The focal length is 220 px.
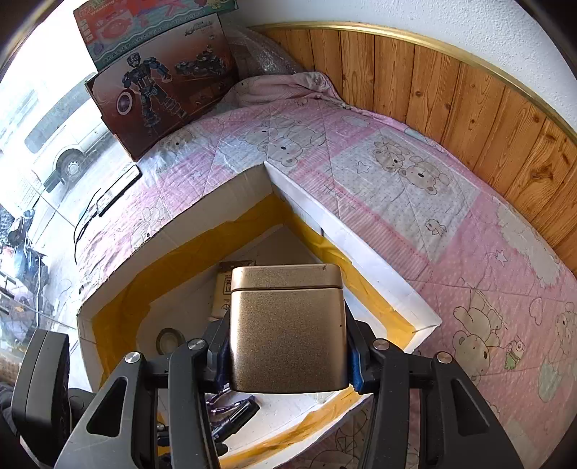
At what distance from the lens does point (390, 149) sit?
380 millimetres

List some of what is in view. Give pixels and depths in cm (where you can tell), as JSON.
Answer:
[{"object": "gold tin", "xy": [288, 328], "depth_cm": 7.7}, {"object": "box", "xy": [360, 249], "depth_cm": 16.4}, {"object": "pink bear-print quilt", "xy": [414, 187], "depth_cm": 32.6}, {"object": "wood-panelled wall", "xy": [468, 101]}]

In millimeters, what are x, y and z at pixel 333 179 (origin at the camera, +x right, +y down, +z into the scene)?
(77, -110, 359)

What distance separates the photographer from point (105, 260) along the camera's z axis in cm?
36.2

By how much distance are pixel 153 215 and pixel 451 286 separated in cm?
53.7

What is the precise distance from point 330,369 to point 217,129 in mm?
595

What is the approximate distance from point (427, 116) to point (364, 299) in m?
0.406

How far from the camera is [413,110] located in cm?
35.7

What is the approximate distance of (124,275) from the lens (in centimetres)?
19.6

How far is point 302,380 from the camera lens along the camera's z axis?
69 mm

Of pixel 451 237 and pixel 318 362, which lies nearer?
pixel 318 362

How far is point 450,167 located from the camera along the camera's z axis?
1.098 ft

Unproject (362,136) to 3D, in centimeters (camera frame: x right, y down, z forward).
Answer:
(15.5, -22.8, 40.9)

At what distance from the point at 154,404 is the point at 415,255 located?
1.032 feet

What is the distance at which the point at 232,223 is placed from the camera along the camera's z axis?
0.844 ft

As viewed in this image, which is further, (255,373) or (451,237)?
(451,237)

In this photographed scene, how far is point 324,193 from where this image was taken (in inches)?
13.64

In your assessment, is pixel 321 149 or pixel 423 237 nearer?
pixel 423 237
